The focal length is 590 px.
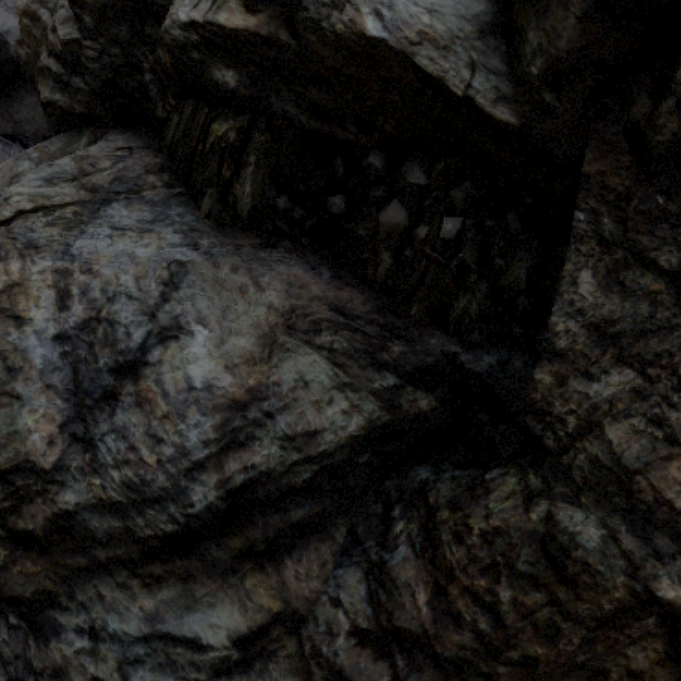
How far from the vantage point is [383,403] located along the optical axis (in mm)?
3122

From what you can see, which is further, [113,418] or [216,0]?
[216,0]

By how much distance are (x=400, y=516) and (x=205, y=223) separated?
84.3 inches

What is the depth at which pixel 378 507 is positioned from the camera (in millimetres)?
3190

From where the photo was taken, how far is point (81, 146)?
4776mm

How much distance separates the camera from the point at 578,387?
8.63 ft

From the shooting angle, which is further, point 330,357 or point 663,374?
point 330,357

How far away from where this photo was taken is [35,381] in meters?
3.00

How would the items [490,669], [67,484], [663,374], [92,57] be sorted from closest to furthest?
1. [663,374]
2. [490,669]
3. [67,484]
4. [92,57]

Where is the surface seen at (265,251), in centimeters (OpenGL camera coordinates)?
(-44, 57, -369)

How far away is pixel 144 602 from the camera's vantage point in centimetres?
295

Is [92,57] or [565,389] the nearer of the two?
[565,389]

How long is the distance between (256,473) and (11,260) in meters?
1.74

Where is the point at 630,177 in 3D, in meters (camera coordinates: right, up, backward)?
(1.32, 0.74, -2.49)

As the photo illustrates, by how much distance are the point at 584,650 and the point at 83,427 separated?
7.83ft

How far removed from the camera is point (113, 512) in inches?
115

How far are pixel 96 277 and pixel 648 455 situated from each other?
2.88 metres

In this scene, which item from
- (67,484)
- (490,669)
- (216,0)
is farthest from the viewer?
(216,0)

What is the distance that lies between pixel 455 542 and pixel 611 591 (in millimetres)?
704

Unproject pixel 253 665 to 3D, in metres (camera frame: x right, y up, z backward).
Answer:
(-0.38, -1.48, -2.97)

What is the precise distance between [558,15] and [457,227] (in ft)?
3.82

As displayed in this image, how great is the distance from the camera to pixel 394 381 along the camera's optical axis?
3.19 m

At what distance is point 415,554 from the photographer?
2958 mm
